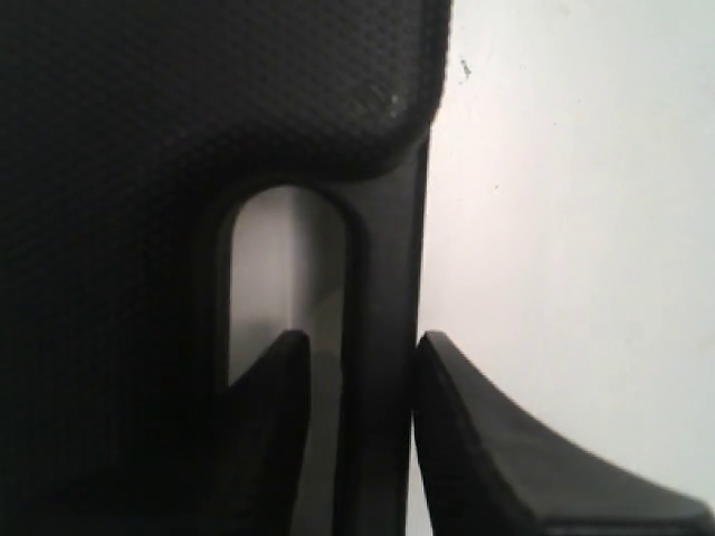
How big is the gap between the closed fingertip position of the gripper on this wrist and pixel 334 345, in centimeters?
2.3

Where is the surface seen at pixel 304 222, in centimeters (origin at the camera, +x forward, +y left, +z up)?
(13.8, 1.3, 0.6)

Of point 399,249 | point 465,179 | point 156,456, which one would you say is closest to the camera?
point 156,456

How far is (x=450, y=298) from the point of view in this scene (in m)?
0.15

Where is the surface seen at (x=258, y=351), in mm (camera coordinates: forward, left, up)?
(140, 25, -27)

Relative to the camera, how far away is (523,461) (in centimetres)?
6.8

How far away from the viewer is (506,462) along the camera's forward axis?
67mm

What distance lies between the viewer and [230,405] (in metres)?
0.08

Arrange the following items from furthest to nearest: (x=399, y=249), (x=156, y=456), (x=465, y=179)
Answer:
(x=465, y=179)
(x=399, y=249)
(x=156, y=456)

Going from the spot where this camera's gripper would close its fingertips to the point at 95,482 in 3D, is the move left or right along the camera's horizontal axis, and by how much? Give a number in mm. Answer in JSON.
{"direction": "left", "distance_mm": 29}

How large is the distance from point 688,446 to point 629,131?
0.314 ft

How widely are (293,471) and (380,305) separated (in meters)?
0.03

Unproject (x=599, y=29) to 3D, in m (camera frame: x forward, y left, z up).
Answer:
(0.145, -0.063, 0.057)

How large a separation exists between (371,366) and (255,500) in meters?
0.04

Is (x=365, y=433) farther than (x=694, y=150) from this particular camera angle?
No

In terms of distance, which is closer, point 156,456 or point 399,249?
point 156,456

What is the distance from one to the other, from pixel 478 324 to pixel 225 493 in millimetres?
107

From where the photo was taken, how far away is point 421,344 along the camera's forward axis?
0.362 feet

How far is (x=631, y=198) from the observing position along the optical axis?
0.501 feet

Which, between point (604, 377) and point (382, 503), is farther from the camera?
point (604, 377)

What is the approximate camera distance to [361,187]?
0.323 feet

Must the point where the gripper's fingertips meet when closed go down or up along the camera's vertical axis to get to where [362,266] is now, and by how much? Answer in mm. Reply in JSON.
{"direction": "up", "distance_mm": 30}

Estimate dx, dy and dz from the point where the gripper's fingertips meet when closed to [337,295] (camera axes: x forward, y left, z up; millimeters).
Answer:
(20, 6, 21)

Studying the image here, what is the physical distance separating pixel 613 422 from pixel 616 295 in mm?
38

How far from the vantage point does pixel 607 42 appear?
5.74 inches

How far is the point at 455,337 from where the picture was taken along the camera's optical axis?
152 millimetres

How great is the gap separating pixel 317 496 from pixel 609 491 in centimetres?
9.8
